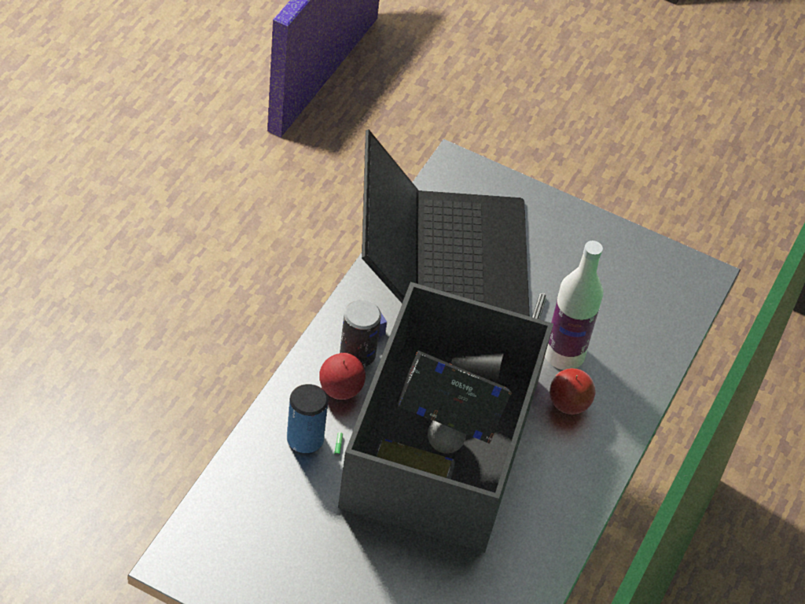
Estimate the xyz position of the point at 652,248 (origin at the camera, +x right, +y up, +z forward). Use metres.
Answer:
(0.485, 0.104, 3.467)

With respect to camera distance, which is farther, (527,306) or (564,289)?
(527,306)

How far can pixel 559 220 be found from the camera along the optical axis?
3489 millimetres

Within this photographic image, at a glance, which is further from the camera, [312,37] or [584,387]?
[312,37]

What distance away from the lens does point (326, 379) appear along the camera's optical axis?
312.6 cm

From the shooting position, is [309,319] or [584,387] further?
[309,319]

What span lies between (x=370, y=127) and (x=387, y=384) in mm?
1473

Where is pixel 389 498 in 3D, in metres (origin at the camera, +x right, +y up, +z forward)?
(-0.021, -0.325, 2.963)

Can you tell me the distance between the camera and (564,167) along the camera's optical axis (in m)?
4.501

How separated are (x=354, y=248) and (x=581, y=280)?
4.110 ft

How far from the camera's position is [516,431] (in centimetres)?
295.7

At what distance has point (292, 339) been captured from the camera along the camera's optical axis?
408.2 centimetres

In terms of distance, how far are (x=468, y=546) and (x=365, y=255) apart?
546 mm

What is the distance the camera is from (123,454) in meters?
3.846

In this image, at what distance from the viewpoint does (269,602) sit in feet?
9.538

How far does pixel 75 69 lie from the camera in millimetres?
4553

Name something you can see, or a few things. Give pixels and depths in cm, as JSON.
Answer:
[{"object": "laptop", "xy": [442, 237], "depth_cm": 341.7}, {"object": "can", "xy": [306, 418], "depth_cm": 300.6}]

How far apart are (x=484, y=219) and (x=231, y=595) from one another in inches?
37.23
